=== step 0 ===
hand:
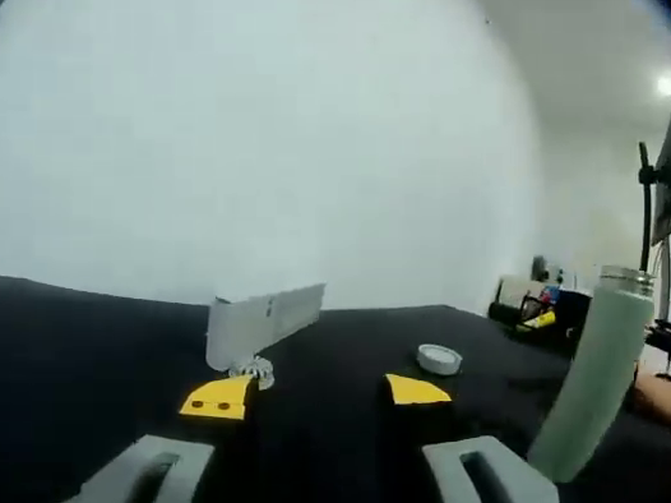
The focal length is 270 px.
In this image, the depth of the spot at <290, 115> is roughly 411 millimetres.
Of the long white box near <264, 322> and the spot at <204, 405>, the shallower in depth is the spot at <204, 405>.
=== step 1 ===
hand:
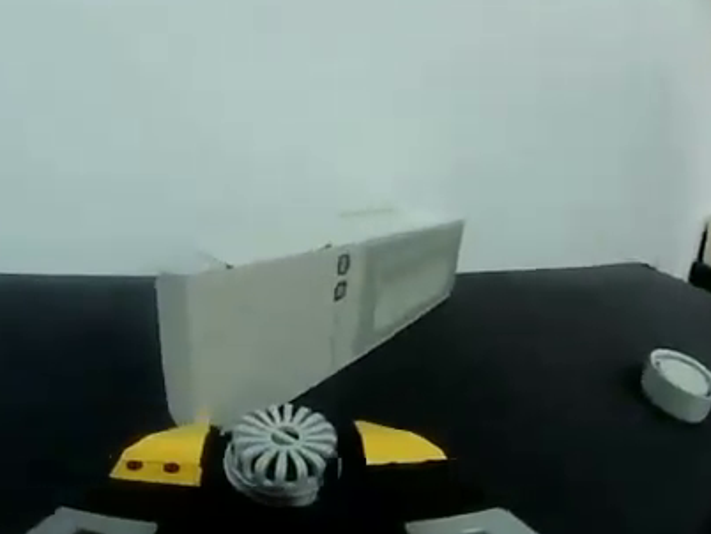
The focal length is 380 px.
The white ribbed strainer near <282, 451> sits 106 millimetres from the camera.
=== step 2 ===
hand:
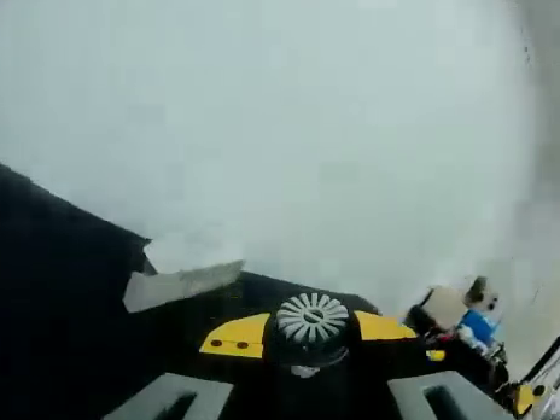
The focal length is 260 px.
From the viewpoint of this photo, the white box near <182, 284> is 331 millimetres away.
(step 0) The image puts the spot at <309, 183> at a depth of 456 millimetres.
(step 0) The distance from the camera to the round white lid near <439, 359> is 297 millimetres.
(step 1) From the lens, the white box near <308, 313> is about 139 millimetres away.
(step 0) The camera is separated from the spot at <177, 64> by 279 millimetres.
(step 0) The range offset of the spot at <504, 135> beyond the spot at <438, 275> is 249 millimetres.
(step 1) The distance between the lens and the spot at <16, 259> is 214 millimetres.
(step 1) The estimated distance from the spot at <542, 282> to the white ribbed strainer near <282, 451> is 354 millimetres.
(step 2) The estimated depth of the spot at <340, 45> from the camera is 406 millimetres.
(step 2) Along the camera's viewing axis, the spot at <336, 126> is 486 millimetres out.
